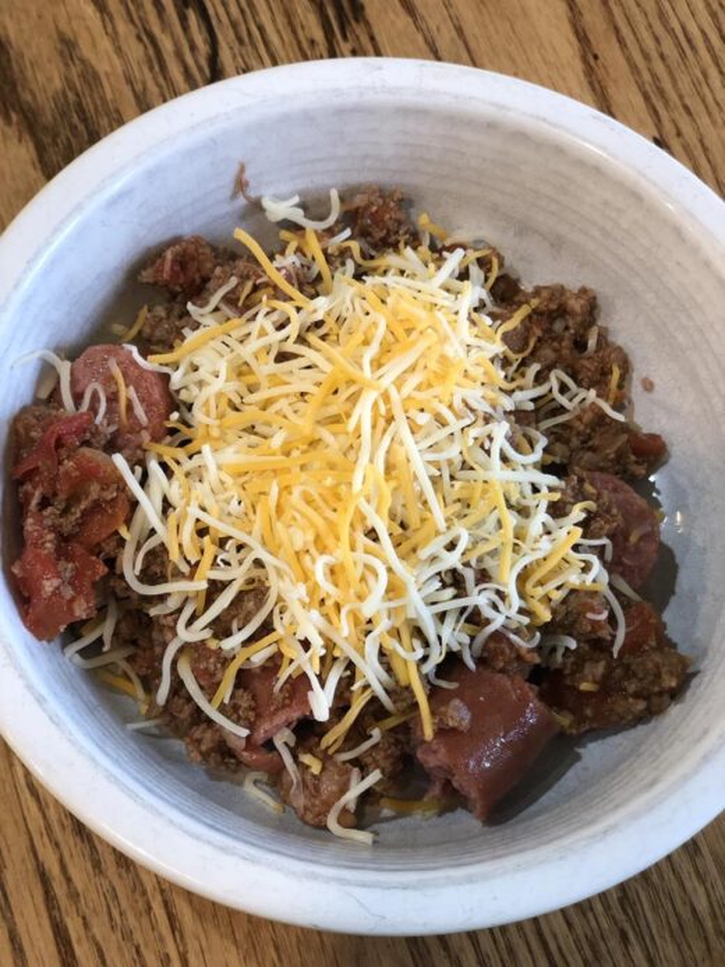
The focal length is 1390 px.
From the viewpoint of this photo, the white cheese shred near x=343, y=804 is 0.274 meters away.
